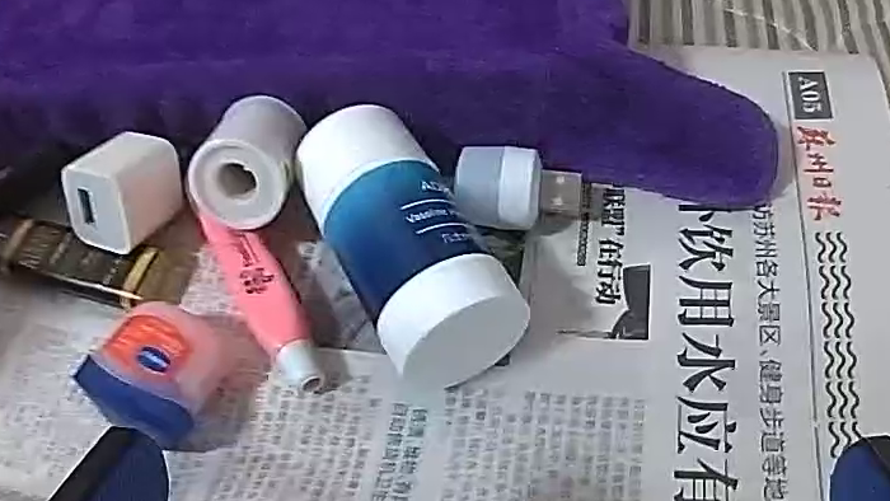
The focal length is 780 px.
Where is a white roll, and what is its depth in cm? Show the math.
Pixel: (240, 177)
Endpoints: (216, 218), (283, 101)
Size in pixels = sqrt((283 - 216)^2 + (218 - 101)^2) = 135 px
Actual size: about 3.9 cm
Distance = focal length * actual size / size in pixels = 780 * 3.9 / 135 = 22.5 cm
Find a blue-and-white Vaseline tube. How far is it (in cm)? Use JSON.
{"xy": [445, 303], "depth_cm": 17.7}
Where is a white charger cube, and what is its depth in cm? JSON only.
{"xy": [120, 193], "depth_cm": 20.8}
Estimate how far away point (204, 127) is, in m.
0.237
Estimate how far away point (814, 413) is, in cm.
18.3
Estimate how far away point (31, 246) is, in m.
0.225
